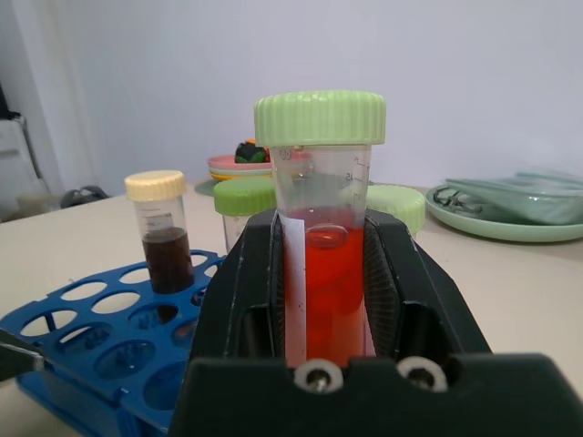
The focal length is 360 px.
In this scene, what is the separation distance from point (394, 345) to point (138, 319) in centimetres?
17.4

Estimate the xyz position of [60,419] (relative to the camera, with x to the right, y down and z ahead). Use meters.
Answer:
(-0.115, 0.102, 0.181)

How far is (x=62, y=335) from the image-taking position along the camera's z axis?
0.19 meters

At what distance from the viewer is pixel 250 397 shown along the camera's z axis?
0.176 ft

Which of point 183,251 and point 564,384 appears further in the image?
point 183,251

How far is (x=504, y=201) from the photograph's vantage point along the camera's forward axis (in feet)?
1.22

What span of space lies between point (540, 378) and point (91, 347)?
0.20 m

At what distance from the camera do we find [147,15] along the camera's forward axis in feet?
2.75

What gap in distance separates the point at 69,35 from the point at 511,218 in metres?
1.27

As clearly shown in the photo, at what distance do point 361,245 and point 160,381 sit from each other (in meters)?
0.11

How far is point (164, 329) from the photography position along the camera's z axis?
7.25 inches

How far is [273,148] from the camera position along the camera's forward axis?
8.5cm

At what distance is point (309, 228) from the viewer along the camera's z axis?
85 mm

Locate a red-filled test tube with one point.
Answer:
(321,273)

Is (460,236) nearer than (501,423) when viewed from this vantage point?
No

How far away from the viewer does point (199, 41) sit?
0.78 m

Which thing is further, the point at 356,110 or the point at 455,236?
the point at 455,236

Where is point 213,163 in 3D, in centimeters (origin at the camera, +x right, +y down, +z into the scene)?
(-13.8, -10.4, 67.6)
